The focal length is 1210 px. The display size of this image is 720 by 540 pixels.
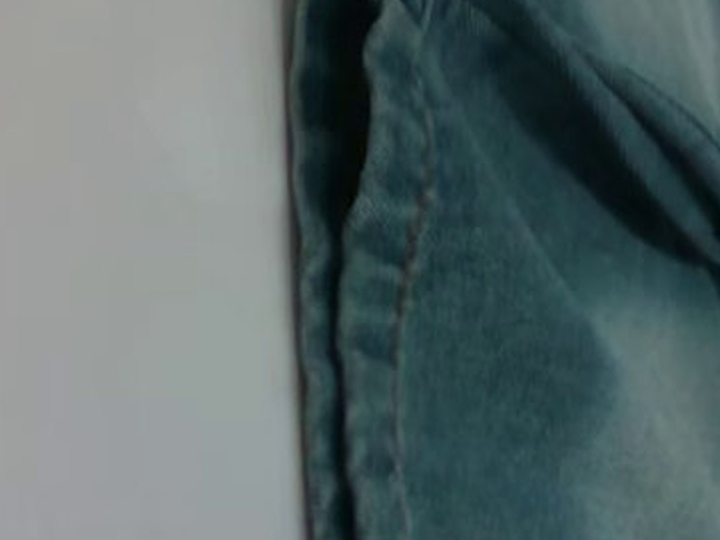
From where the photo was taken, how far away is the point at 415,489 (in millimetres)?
207

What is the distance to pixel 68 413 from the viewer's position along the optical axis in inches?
5.99

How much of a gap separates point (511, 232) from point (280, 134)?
0.184 ft

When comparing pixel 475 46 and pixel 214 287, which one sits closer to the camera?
pixel 214 287

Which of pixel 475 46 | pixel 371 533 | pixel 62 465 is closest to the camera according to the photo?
pixel 62 465

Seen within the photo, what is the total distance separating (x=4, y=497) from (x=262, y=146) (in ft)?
0.252

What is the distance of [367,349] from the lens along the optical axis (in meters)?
0.198

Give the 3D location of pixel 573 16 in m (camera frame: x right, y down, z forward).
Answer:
(0.054, -0.064, 0.315)

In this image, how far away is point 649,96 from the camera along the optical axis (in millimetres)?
272

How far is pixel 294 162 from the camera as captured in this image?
0.200 metres

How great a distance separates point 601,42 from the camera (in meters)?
0.327

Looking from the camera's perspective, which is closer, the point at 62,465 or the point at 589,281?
the point at 62,465

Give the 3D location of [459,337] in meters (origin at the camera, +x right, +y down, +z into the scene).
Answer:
(0.018, 0.012, 0.219)

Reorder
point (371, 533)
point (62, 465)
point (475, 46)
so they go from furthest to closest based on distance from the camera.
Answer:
1. point (475, 46)
2. point (371, 533)
3. point (62, 465)

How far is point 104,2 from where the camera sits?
6.77 inches

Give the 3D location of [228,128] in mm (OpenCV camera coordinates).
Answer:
(-21, -22, 190)

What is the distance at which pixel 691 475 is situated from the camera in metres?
0.297

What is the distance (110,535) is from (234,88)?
0.075m

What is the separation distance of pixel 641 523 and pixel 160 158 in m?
0.155

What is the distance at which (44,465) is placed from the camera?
147mm

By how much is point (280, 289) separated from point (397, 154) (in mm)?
31
